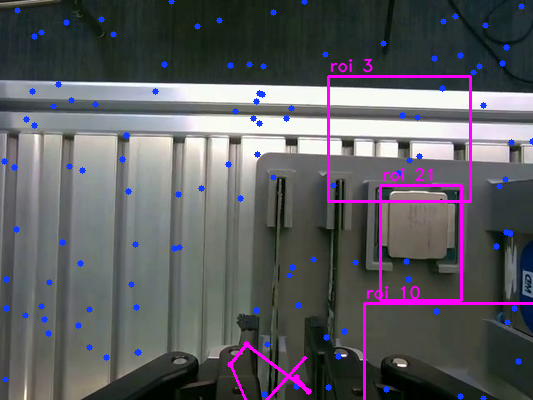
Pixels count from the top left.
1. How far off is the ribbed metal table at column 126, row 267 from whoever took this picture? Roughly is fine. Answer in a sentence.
It's about 23cm away.
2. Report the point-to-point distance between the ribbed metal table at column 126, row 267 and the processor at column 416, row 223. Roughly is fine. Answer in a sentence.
The distance is about 20cm.
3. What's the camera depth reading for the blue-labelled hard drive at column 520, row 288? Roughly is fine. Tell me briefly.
Maybe 20cm.
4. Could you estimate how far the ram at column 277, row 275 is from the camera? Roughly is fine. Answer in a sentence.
It's roughly 20cm from the lens.
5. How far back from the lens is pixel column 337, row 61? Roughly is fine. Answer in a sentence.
Pixel column 337, row 61 sits about 109cm away.
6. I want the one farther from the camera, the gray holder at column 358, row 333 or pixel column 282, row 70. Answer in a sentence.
Pixel column 282, row 70 is deeper.
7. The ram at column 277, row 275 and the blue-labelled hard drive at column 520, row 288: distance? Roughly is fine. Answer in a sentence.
The distance is about 15cm.
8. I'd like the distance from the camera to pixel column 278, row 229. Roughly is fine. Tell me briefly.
Roughly 20cm from the viewpoint.
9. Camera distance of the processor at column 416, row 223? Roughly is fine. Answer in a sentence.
That's 21cm.
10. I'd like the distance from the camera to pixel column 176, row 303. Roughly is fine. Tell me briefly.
Approximately 23cm.
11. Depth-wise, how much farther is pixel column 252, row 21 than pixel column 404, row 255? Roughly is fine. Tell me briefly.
Around 88cm deeper.
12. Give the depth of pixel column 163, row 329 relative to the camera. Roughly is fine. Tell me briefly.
23cm from the camera.
